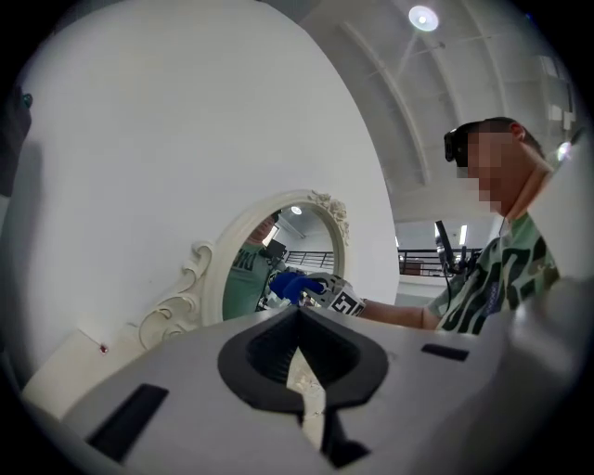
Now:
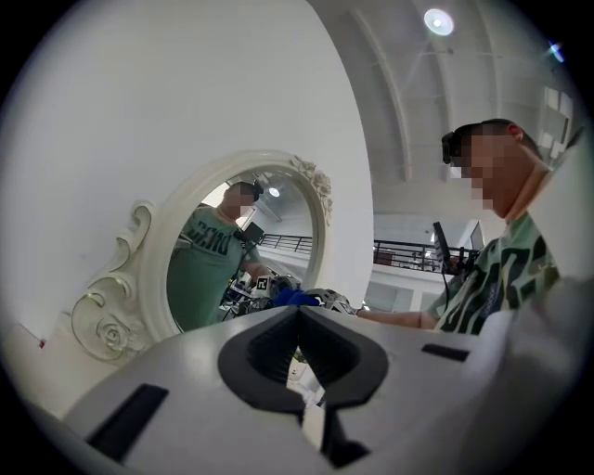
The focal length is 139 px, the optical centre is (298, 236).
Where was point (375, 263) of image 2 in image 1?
[402, 273]
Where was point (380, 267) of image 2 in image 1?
[408, 278]
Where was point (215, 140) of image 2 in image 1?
[249, 189]
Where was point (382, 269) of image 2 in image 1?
[411, 280]
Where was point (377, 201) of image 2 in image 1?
[398, 209]
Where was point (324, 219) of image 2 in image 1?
[342, 240]
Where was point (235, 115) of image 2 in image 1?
[261, 165]
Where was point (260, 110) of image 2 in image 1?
[279, 156]
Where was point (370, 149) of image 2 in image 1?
[384, 158]
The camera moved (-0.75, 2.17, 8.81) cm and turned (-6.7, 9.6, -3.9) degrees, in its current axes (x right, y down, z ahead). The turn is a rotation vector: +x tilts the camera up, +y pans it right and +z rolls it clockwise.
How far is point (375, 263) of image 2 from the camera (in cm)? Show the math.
In image 1: (402, 273)
Lens distortion: too large to triangulate
Depth by eye ~ 378.1 cm
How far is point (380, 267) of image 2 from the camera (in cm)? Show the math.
In image 1: (408, 278)
Lens distortion: too large to triangulate
Depth by eye ~ 359.2 cm
